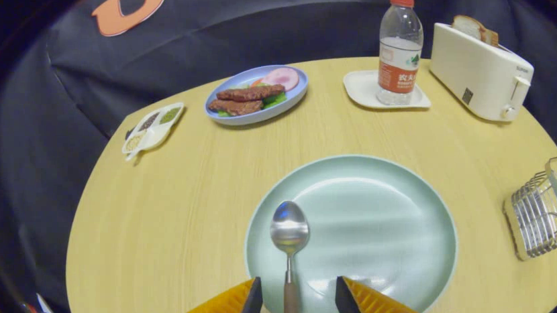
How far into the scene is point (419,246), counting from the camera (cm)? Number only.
16.3
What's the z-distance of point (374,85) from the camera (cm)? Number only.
37.6
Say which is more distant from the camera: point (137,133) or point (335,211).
point (137,133)
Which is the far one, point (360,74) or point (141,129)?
point (141,129)
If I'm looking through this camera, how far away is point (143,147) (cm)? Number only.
40.1
